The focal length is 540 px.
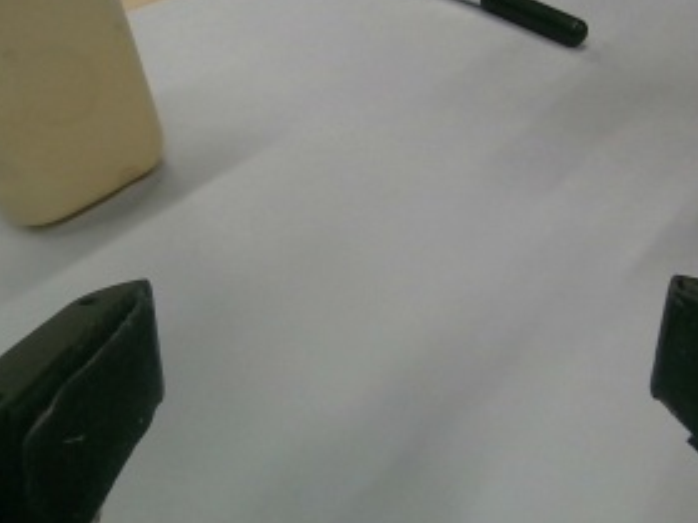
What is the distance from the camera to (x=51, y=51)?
7.92 inches

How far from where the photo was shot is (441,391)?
19.1 centimetres

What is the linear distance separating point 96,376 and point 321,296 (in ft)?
0.481

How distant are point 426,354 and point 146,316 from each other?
13.1cm

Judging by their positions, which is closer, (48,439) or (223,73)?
(48,439)

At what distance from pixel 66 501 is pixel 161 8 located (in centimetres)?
40.3

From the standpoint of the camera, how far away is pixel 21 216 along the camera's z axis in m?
0.234

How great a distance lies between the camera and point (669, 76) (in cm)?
32.6

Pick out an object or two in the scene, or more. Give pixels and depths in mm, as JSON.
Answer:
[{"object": "cup", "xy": [11, 78], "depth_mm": 196}]

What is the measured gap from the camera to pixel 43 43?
198 millimetres

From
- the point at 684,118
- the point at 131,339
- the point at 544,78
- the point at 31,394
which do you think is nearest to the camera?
the point at 31,394

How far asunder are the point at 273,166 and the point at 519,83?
0.517ft

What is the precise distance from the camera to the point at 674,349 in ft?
0.276

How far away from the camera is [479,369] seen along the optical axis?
196mm

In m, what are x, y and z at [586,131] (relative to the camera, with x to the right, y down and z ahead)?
(0.128, -0.070, 0.290)

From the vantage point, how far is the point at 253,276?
22.7 centimetres

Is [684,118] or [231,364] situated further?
[684,118]

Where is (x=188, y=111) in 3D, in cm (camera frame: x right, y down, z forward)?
(-9.0, -8.5, 30.8)
